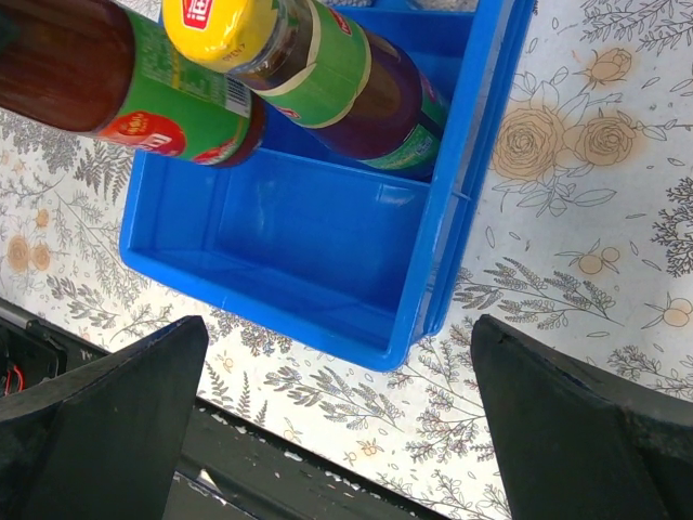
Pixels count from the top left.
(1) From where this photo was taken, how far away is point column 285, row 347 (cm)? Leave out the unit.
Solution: 34
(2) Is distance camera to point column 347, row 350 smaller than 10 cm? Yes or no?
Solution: No.
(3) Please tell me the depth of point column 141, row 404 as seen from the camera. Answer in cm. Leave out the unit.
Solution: 10
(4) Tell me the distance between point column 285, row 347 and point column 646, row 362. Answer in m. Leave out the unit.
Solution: 0.23
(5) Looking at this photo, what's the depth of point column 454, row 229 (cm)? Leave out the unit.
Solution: 27
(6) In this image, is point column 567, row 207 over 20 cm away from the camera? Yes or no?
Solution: Yes.
